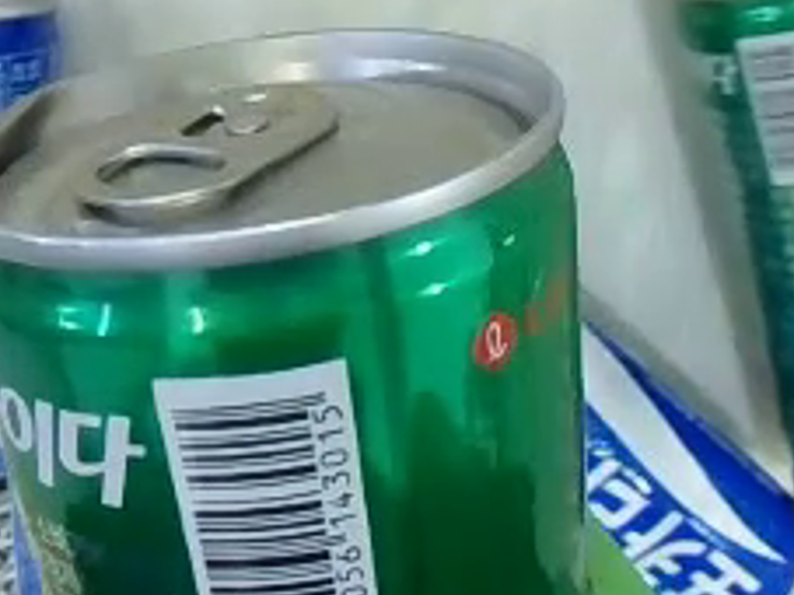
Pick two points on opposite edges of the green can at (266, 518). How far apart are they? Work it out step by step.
Real span ≈ 4.8 cm
Endpoints: (37, 545), (579, 483)
Span in the image = √((579 - 37)² + (545 - 483)²) = 546 px
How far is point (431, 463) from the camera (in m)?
0.098
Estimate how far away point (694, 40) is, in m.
0.237
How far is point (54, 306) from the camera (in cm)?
9.6
